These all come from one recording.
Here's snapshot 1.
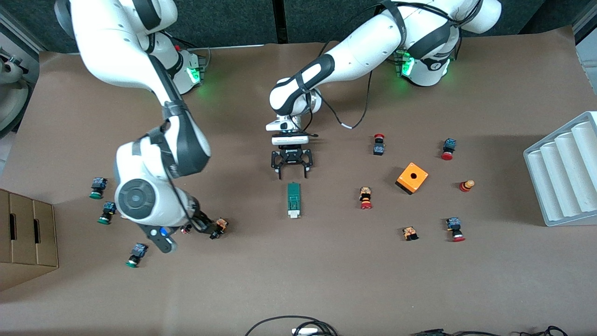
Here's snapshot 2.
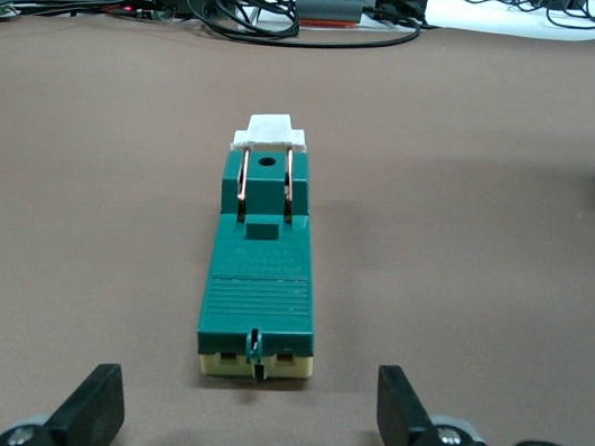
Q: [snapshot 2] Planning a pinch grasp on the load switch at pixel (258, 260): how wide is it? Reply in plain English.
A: Around 43 millimetres across.
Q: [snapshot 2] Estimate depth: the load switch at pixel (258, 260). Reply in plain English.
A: Maybe 186 millimetres.
